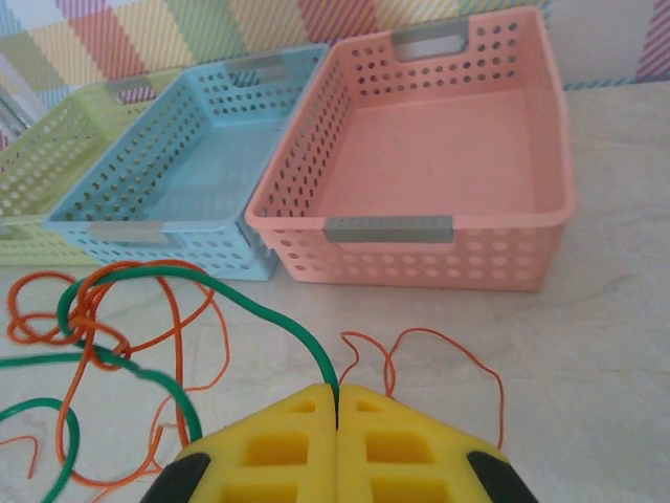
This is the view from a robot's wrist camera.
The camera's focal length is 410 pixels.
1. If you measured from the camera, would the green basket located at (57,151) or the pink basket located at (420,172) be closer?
pink basket
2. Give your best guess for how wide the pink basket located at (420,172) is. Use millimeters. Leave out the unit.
212
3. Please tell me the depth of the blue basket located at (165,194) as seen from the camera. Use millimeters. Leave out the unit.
496
